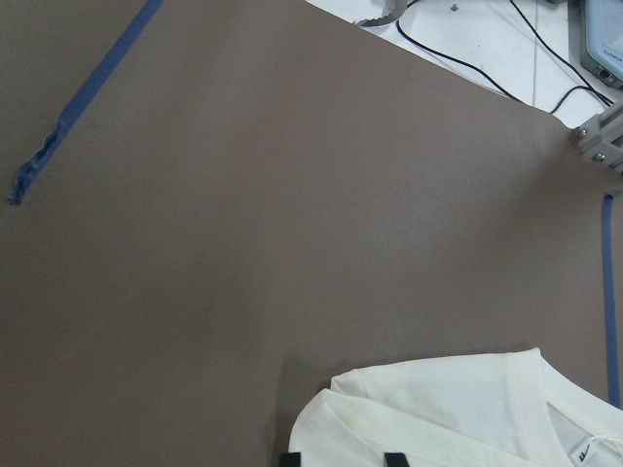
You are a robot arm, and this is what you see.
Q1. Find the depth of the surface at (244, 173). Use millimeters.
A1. 293 millimeters

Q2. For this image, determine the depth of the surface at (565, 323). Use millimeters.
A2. 323 millimeters

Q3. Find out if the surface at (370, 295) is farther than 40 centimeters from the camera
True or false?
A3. False

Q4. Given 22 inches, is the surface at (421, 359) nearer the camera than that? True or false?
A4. True

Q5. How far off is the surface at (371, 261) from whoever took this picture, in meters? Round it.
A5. 0.30 meters

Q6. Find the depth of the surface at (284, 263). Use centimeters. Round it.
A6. 28 centimeters

